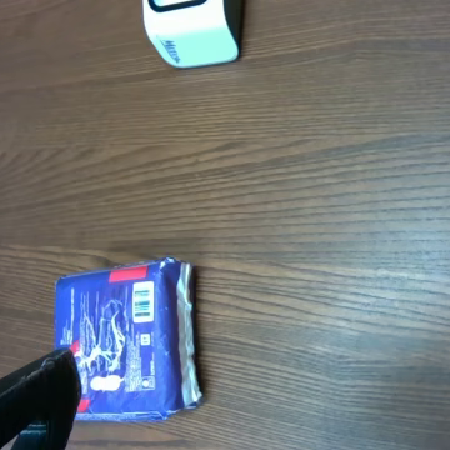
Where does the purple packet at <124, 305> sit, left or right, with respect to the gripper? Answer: I'd say left.
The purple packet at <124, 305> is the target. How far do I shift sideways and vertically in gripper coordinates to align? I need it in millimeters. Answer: It's 127 millimeters to the left and 136 millimeters down.
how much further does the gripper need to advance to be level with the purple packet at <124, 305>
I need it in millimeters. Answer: Looks like 211 millimeters.
